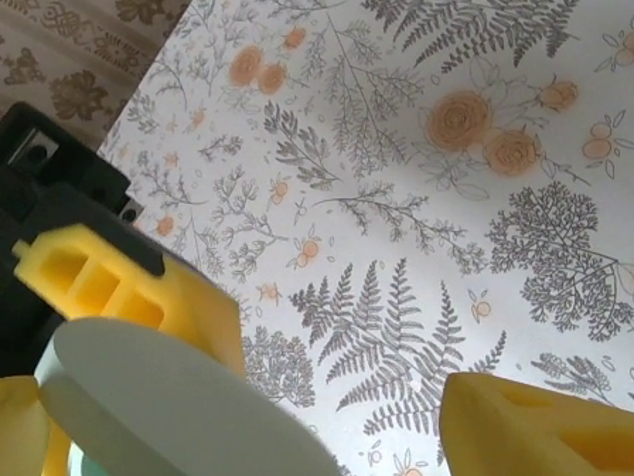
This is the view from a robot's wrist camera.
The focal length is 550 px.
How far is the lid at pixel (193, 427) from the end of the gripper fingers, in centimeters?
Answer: 1.0 centimeters
